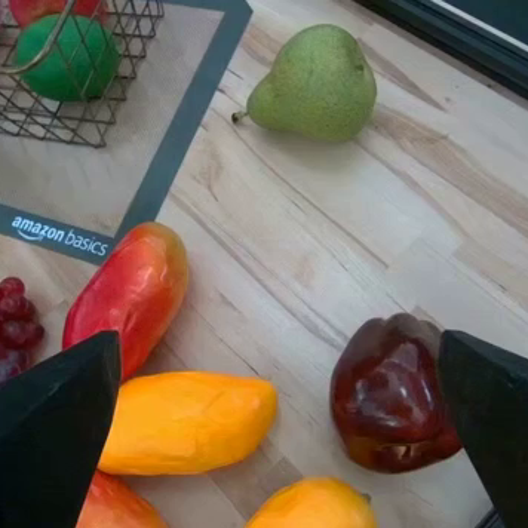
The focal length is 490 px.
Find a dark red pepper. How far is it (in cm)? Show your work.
Position in the image: (387, 405)
Edges: (376, 320), (403, 470)
Size in pixels = √((403 − 376)² + (470 − 320)²) = 152 px
Actual size ≈ 8.0 cm
Depth = focal length × actual size / size in pixels = 490 × 8.0 / 152 = 25.8 cm
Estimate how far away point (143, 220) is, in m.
0.38
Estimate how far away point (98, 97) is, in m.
0.43
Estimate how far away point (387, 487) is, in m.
0.29
